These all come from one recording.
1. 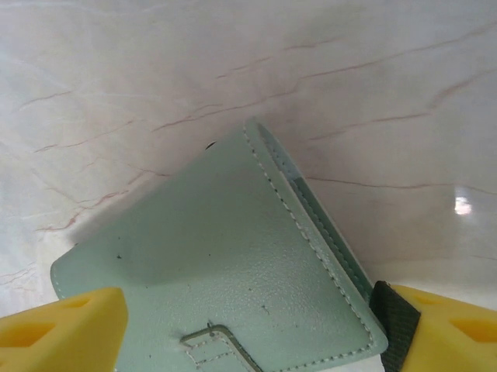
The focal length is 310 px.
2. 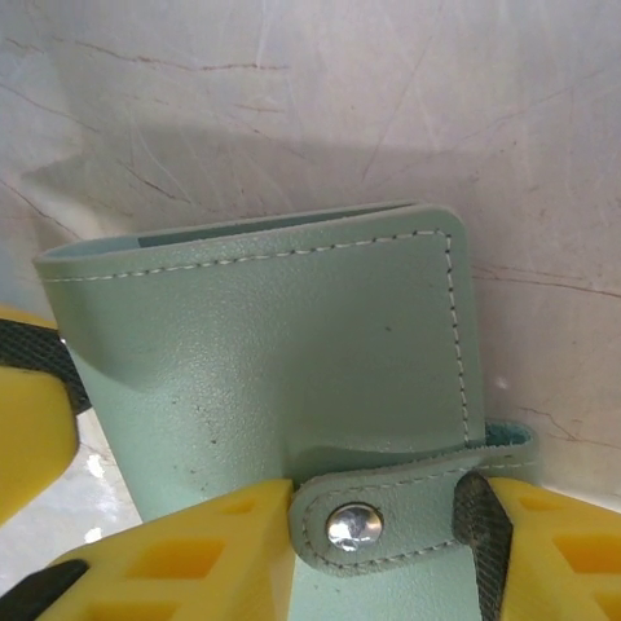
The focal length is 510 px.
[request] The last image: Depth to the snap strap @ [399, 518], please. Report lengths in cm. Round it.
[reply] 9 centimeters
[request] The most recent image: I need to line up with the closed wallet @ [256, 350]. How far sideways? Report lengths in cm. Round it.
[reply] left: 2 centimeters
